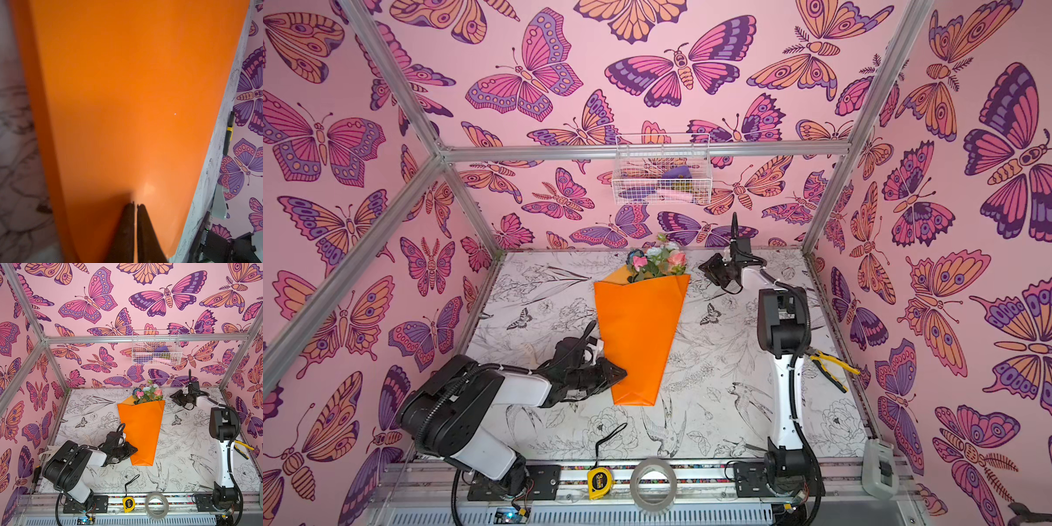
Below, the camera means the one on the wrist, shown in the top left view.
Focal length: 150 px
As seen by the hand camera, should the hand move up or down to line up on the orange paper at (126, 102)? Reply in plain English.

For the jaws to point directly at the orange paper at (126, 102), the camera frame direction is up.

Checking: how far is the orange paper at (126, 102) from my camera right now? Reply in plain English.

The estimated depth of the orange paper at (126, 102) from the camera is 0.070 m.

left/right distance from the fingertips to the orange paper at (126, 102)
Reply in plain English.

To be in line with the orange paper at (126, 102), the fingertips should slide 0.003 m left.

